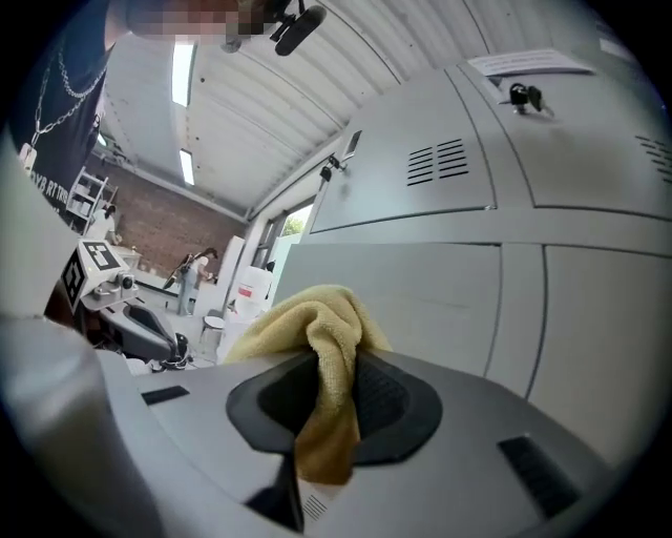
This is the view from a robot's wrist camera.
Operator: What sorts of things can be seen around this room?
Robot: I can see grey cabinets with vents and keys, a cloth, ceiling lights, a brick wall, a shelf, a stool and a few people.
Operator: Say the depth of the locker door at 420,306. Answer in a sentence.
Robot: The depth is 11.1 centimetres.
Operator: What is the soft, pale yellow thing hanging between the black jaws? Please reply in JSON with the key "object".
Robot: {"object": "cloth"}
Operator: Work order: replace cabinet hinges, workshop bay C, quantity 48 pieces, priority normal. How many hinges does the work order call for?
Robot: The work order calls for 48 pieces.
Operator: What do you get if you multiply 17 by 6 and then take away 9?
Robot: You get 93, because 17 times 6 is 102 and 102 minus 9 is 93.
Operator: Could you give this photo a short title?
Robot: Gripper Holding a Yellow Cloth
